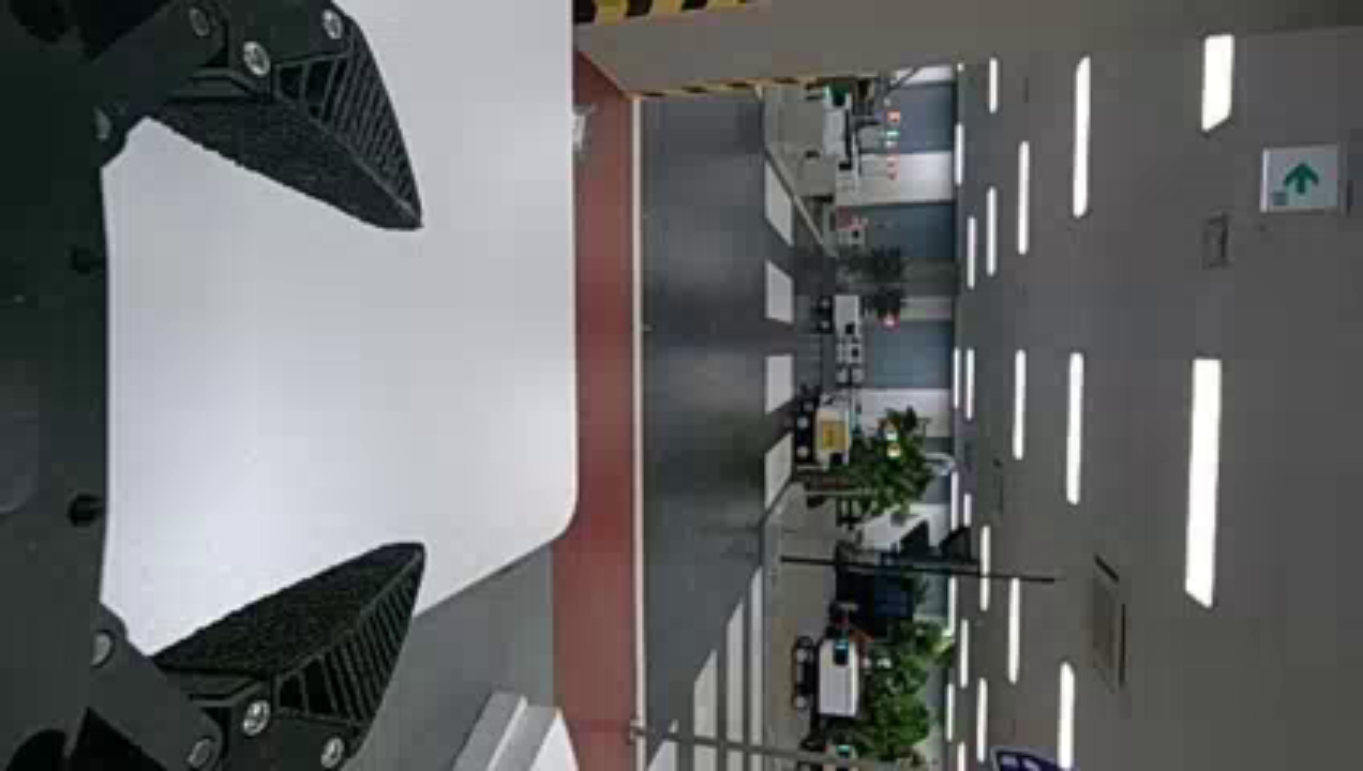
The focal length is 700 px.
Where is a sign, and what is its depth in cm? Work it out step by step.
Location: (1300, 168)
Edge pixels: (1300, 149), (1300, 210)
Size in the image = 210 - 149 = 61 px
Actual size ~ 21.9 cm
Distance = focal length * actual size / size in the image = 700 * 21.9 / 61 = 251.3 cm
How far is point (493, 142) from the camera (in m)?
0.489
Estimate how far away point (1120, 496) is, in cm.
491.6
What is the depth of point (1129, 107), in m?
4.753
